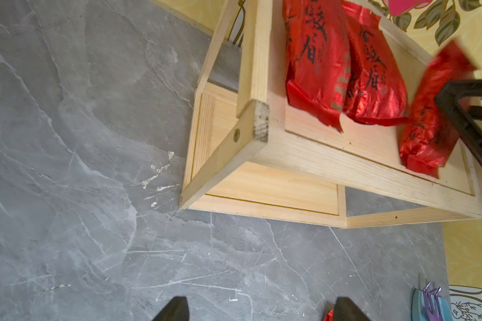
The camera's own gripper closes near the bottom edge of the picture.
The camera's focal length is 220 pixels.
Query: How much farther forward along the tool axis is the red tea bag located at (x=376, y=95) than the fingertips in mm? A rough figure will do. Spell it out.
Result: one hundred millimetres
Query: State whether the red tea bag located at (x=376, y=95) appears left or right of the gripper.
Result: right
Query: Would the jaws have to travel up or down in the wrist-cam image to be aimed directly at the red tea bag located at (x=376, y=95)?
Result: up
